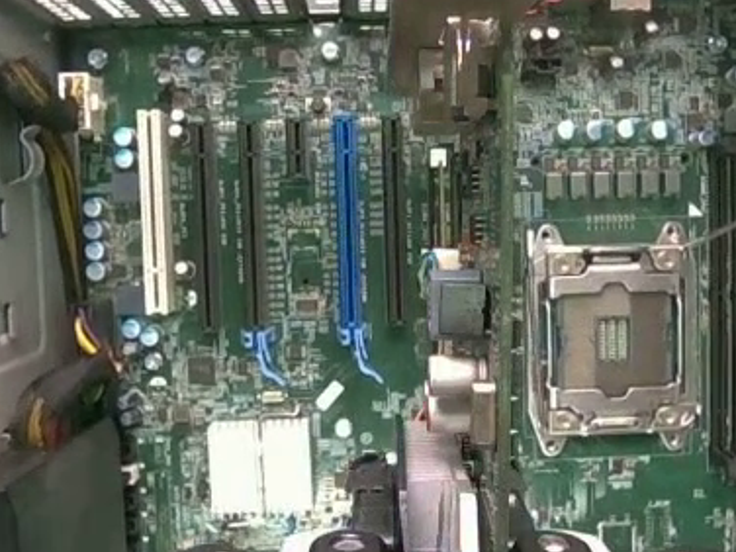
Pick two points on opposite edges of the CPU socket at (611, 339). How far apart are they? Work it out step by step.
True size ≈ 8.3 cm
Endpoints: (610, 248), (613, 436)
Apparent size = √((613 − 610)² + (436 − 248)²) = 188 px
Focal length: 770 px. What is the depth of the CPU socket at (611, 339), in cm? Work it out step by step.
Depth = focal length × true size ÷ apparent size = 770 × 8.3 ÷ 188 = 34.0 cm
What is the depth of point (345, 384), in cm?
33.9
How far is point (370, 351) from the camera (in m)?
0.338
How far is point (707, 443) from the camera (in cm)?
34.5
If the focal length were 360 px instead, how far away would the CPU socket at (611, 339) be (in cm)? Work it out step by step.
Depth = focal length × true size ÷ apparent size = 360 × 8.3 ÷ 188 = 15.9 cm
